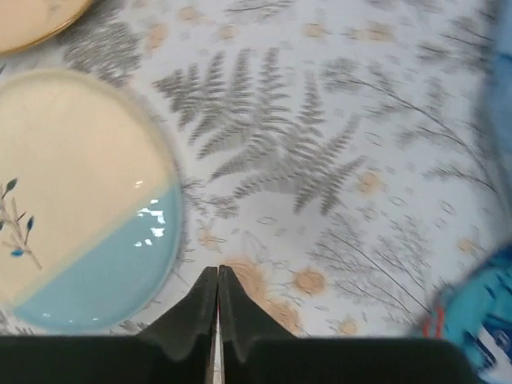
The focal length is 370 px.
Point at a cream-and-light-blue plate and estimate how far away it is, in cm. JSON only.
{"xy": [63, 202], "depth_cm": 29.3}
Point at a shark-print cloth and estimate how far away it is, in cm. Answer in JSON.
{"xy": [474, 315], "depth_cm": 23.0}
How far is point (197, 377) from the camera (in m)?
0.076
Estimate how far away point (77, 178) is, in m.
0.289
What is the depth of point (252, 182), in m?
0.263
